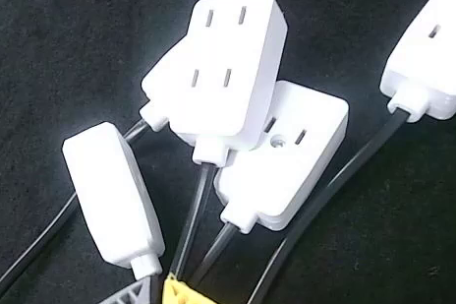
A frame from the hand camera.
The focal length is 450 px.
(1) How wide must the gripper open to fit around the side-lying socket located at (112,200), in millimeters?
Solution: 26 mm.
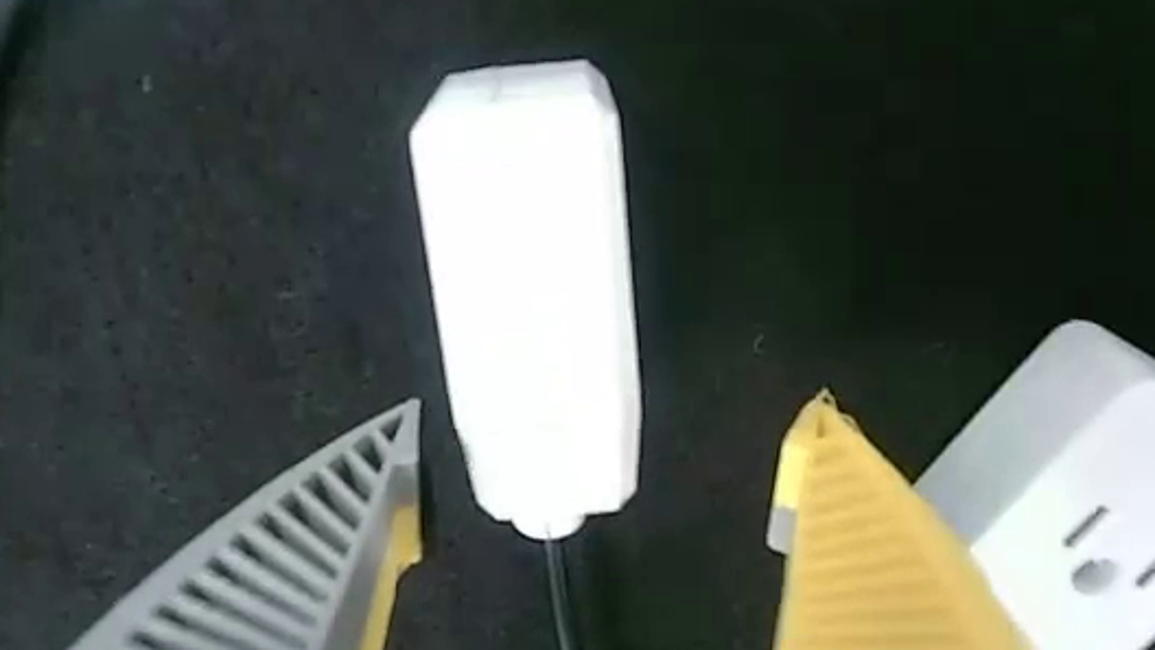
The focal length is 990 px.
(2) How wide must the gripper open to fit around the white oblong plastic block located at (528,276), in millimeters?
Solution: 21 mm.
